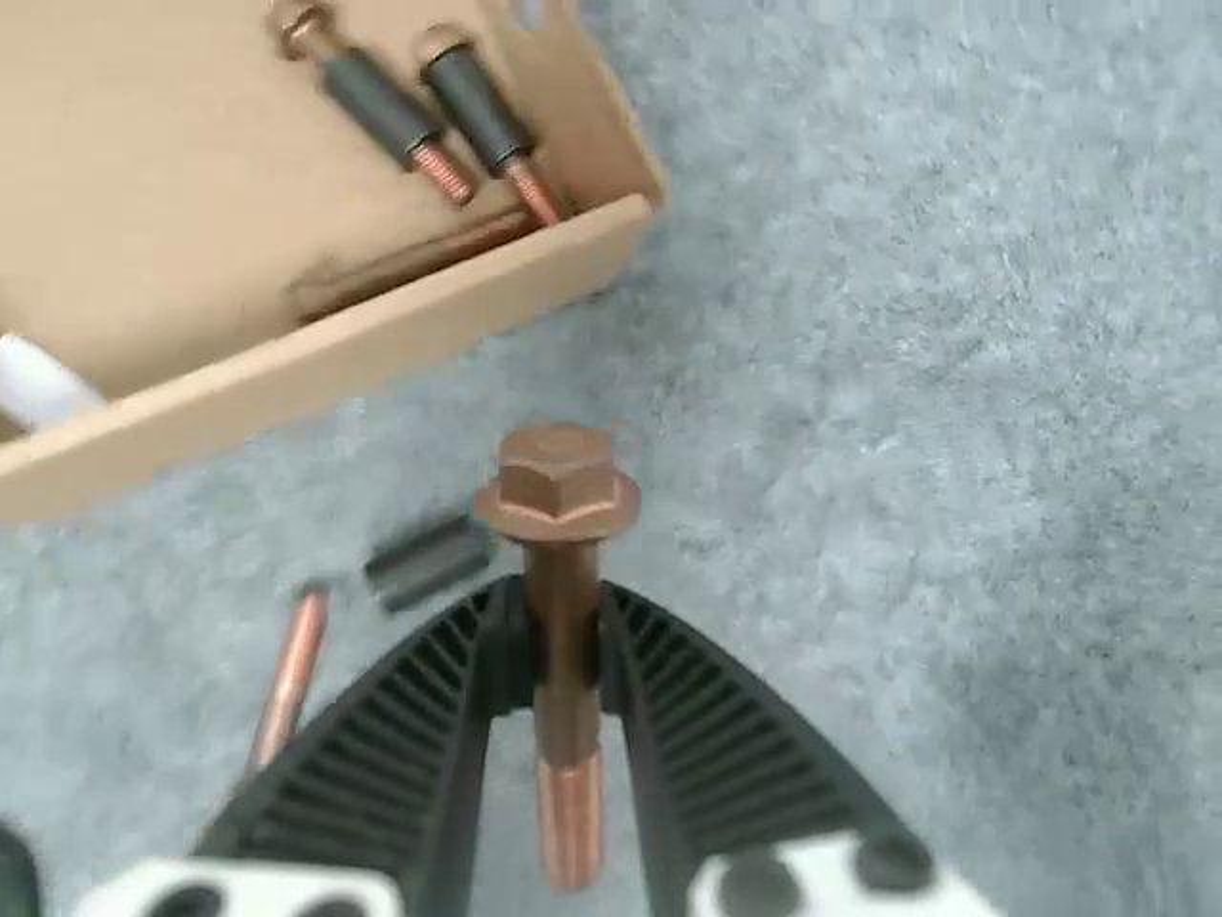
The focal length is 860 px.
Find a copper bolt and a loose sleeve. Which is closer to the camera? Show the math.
Copper bolt: pixel (556, 575), depth ≈ 12.0 cm
Loose sleeve: pixel (430, 560), depth ≈ 23.0 cm
Depths: 12.0 < 23.0
Closer: copper bolt
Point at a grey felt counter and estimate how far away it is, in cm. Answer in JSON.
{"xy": [917, 384], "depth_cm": 24.6}
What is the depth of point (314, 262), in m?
0.215
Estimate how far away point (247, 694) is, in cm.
22.7
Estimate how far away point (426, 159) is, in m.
0.218
